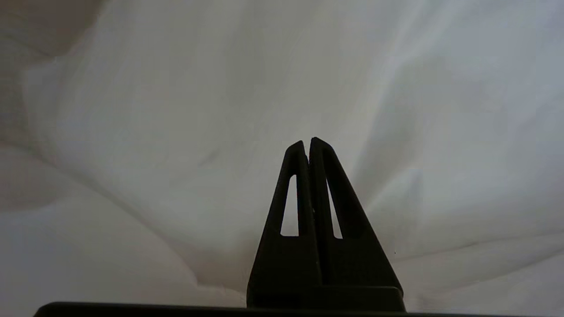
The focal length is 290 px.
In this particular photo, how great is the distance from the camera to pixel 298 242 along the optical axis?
0.083 meters

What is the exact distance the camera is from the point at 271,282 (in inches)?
2.84

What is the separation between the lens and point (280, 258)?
78mm

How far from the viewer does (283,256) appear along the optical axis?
0.079 meters
